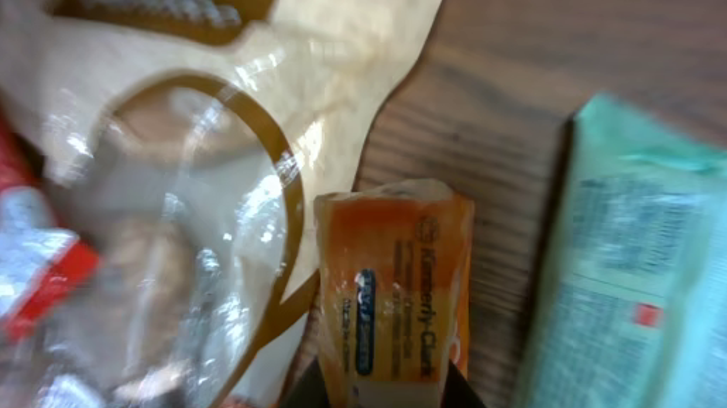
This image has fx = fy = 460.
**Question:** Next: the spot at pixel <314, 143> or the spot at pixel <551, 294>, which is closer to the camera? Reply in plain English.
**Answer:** Of the spot at pixel <551, 294> and the spot at pixel <314, 143>, the one nearer the lens is the spot at pixel <551, 294>.

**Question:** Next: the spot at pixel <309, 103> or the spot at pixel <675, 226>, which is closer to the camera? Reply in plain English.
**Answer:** Of the spot at pixel <675, 226> and the spot at pixel <309, 103>, the one nearer the lens is the spot at pixel <675, 226>.

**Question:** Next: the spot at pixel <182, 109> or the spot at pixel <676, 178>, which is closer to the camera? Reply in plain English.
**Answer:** Of the spot at pixel <676, 178> and the spot at pixel <182, 109>, the one nearer the lens is the spot at pixel <676, 178>.

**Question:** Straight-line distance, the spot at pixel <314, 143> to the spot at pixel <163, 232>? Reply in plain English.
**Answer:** The actual distance between the spot at pixel <314, 143> and the spot at pixel <163, 232> is close to 0.051 metres.

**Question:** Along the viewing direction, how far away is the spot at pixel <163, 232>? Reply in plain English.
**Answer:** The z-distance from the camera to the spot at pixel <163, 232> is 0.135 metres.

